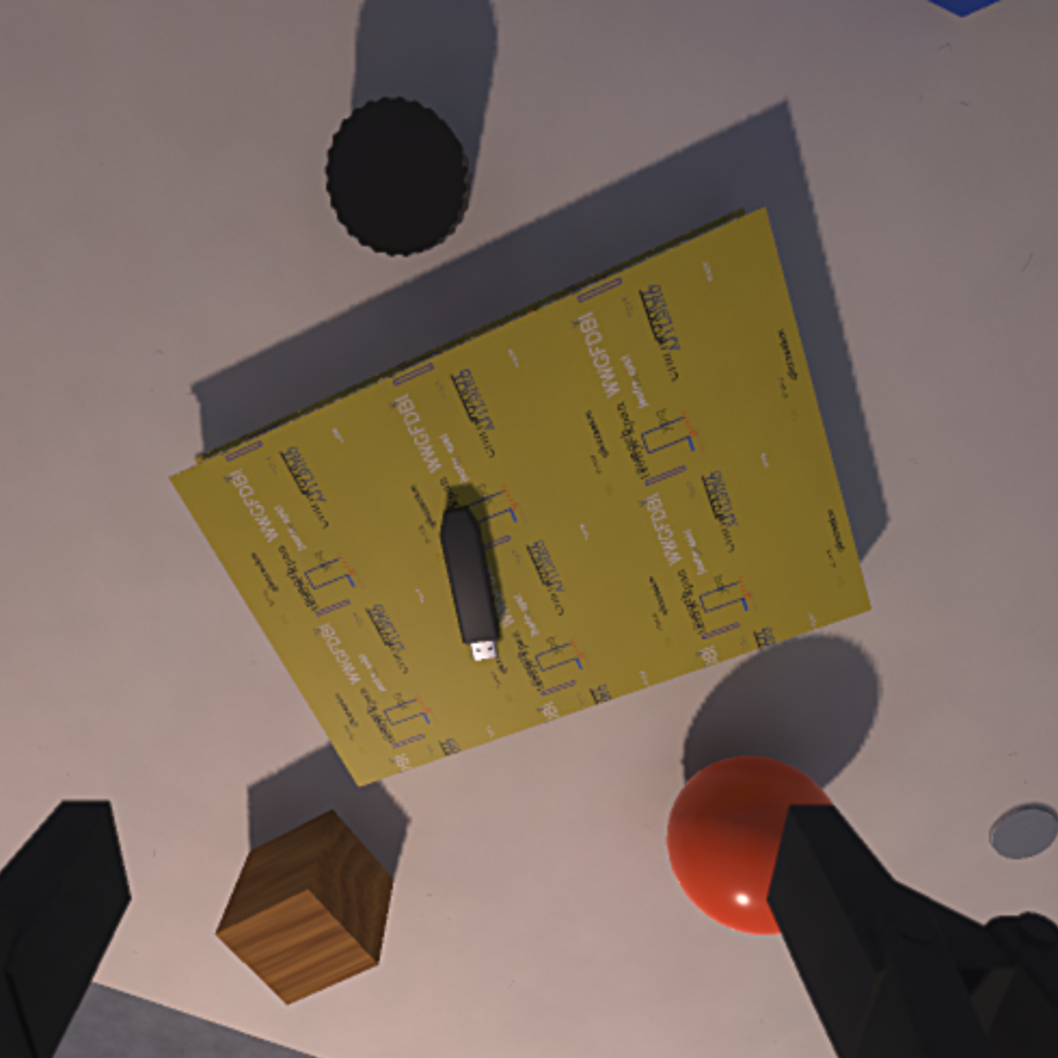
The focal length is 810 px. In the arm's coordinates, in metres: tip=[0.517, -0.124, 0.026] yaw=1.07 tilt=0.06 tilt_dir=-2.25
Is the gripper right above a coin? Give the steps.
Coin: pixel (1024, 832)
Where the gripper would land: (481, 560)
Offset right in the picture ≈ 0.200 m
Offset up in the picture ≈ -0.111 m
Picture right, in the arm's axes = (cos(yaw), sin(yaw)) = (cos(1.07), sin(1.07)) = (0.480, 0.877)
Picture up, in the arm's axes = (-sin(yaw), cos(yaw)) = (-0.877, 0.480)
Move = offset right × picture right + offset up × picture up = 0.200 × (0.480, 0.877) + (-0.111) × (-0.877, 0.480) = (0.193, 0.122) m
Goal = tip + move = (0.517, -0.124) + (0.193, 0.122) = (0.710, -0.002) m
Length of the move = √(0.193² + 0.122²) = 0.228 m
Lined up (within 0.02 m)? 0.228 ≥ 0.02, so no
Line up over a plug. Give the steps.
Plug: pixel (469, 581)
Where the gripper would land: (481, 560)
Offset right in the picture ≈ -0.003 m
Offset up in the picture ≈ -0.006 m
Picture right, in the arm's axes = (cos(yaw), sin(yaw)) = (cos(1.07), sin(1.07)) = (0.480, 0.877)
Picture up, in the arm's axes = (-sin(yaw), cos(yaw)) = (-0.877, 0.480)
Move = offset right × picture right + offset up × picture up = -0.003 × (0.480, 0.877) + (-0.006) × (-0.877, 0.480) = (0.004, -0.006) m
Goal = tip + move = (0.517, -0.124) + (0.004, -0.006) = (0.521, -0.130) m
Length of the move = √(0.004² + (-0.006)²) = 0.007 m
Lined up to begin with (within 0.02 m)? 0.007 < 0.02, so yes
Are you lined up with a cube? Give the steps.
Cube: pixel (307, 910)
Where the gripper would land: (481, 560)
Offset right in the picture ≈ -0.054 m
Offset up in the picture ≈ -0.123 m
Picture right, in the arm's axes = (cos(yaw), sin(yaw)) = (cos(1.07), sin(1.07)) = (0.480, 0.877)
Picture up, in the arm's axes = (-sin(yaw), cos(yaw)) = (-0.877, 0.480)
Move = offset right × picture right + offset up × picture up = -0.054 × (0.480, 0.877) + (-0.123) × (-0.877, 0.480) = (0.082, -0.106) m
Goal = tip + move = (0.517, -0.124) + (0.082, -0.106) = (0.599, -0.230) m
Length of the move = √(0.082² + (-0.106)²) = 0.134 m
Lined up (within 0.02 m)? 0.134 ≥ 0.02, so no
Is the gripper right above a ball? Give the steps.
Ball: pixel (735, 836)
Where the gripper would land: (481, 560)
Offset right in the picture ≈ 0.079 m
Offset up in the picture ≈ -0.080 m
Picture right, in the arm's axes = (cos(yaw), sin(yaw)) = (cos(1.07), sin(1.07)) = (0.480, 0.877)
Picture up, in the arm's axes = (-sin(yaw), cos(yaw)) = (-0.877, 0.480)
Move = offset right × picture right + offset up × picture up = 0.079 × (0.480, 0.877) + (-0.080) × (-0.877, 0.480) = (0.108, 0.031) m
Goal = tip + move = (0.517, -0.124) + (0.108, 0.031) = (0.625, -0.093) m
Length of the move = √(0.108² + 0.031²) = 0.112 m
Lined up (within 0.02 m)? 0.112 ≥ 0.02, so no
